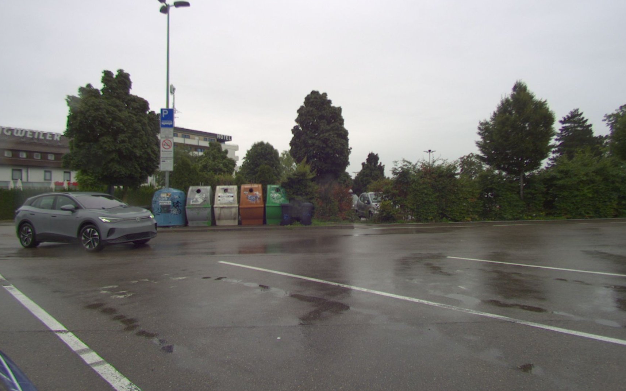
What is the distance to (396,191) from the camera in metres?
17.2

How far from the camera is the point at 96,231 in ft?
30.5

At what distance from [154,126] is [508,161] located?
59.6 ft

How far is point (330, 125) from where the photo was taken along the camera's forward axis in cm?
2030

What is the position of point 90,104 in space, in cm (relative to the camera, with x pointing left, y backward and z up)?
(1028, -1624, 407)

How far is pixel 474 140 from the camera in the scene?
19.2 metres

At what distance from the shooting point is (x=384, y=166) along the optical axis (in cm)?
5823

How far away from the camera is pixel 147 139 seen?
18.7m

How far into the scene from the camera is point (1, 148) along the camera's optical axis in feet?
163

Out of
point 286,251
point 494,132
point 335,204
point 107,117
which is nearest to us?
point 286,251

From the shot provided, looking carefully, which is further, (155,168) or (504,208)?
(155,168)

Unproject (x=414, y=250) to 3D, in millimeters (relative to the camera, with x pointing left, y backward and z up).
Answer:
(-4557, -16800, -2402)

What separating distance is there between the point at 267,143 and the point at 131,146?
4528cm

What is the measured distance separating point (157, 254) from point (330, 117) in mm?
11281

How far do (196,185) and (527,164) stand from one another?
15.7 m

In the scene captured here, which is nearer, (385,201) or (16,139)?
(385,201)

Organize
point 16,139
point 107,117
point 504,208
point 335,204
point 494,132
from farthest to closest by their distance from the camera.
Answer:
point 16,139 > point 335,204 > point 494,132 > point 504,208 > point 107,117

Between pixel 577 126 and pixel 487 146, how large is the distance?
45.0 m

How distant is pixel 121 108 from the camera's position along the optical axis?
56.9ft

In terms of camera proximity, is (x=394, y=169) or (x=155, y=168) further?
(x=155, y=168)

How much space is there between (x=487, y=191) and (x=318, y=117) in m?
9.23

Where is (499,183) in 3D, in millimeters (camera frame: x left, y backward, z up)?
(-8727, -17582, 557)

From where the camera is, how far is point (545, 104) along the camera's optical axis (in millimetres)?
17408
